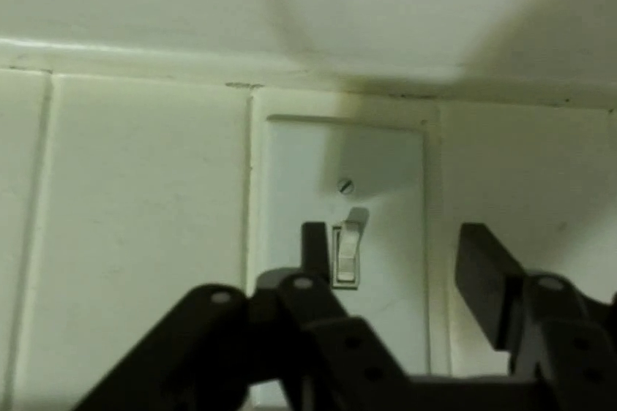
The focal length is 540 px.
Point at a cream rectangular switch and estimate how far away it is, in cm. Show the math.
Position in the image: (342, 178)
Edges: (255, 246), (425, 246)
Span in pixels = 425 - 255 = 170 px
Real span ~ 7.1 cm
Depth = focal length * real span / span in pixels = 540 * 7.1 / 170 = 22.6 cm
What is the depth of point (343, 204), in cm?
22.2
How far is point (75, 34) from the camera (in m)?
0.209
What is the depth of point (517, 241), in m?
0.232
